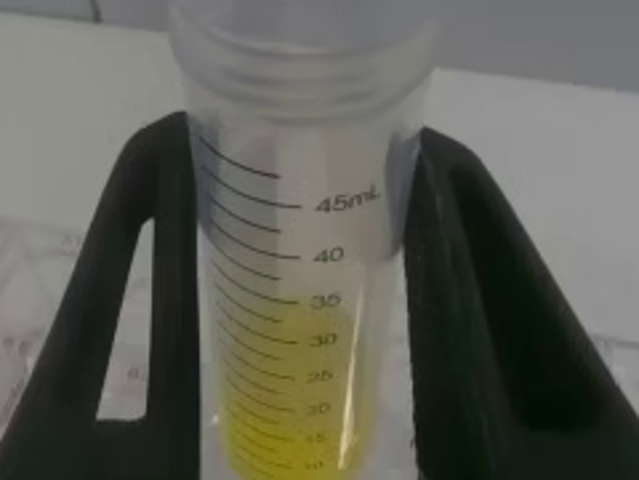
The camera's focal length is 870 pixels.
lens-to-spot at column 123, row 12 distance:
415 millimetres
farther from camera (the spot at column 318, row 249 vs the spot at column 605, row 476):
The spot at column 318, row 249
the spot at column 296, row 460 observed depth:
146 millimetres
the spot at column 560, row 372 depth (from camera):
90 millimetres
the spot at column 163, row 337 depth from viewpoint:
92 millimetres
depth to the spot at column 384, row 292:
128 millimetres
